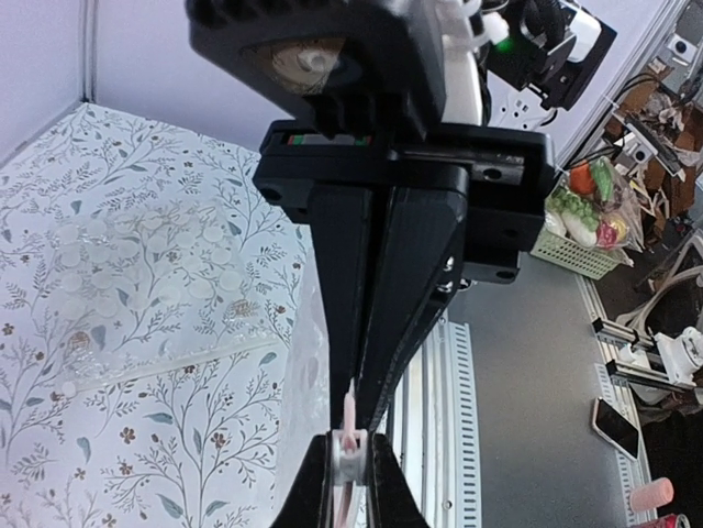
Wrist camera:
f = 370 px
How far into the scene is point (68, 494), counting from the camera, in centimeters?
24.1 cm
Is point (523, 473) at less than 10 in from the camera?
no
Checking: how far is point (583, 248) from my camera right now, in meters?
0.736 m
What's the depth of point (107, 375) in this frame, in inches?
13.2 in
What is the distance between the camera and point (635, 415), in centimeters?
57.7 cm
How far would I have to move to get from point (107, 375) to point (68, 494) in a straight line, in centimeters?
13.8 cm
